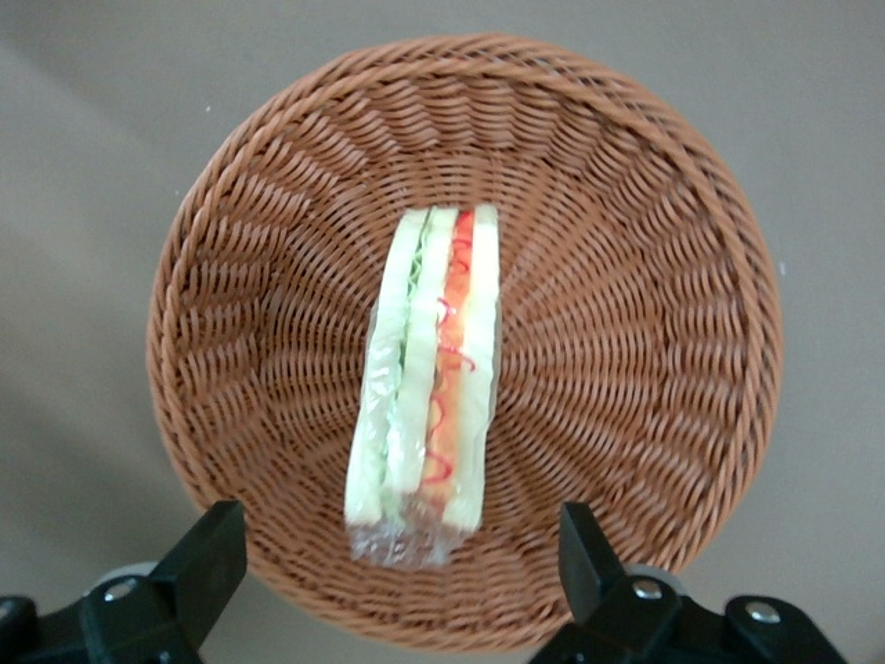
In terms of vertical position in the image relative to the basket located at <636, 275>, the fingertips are further down.
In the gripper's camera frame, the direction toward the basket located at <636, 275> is up.
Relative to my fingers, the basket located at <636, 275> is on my right.
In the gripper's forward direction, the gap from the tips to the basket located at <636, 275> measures 5 in.
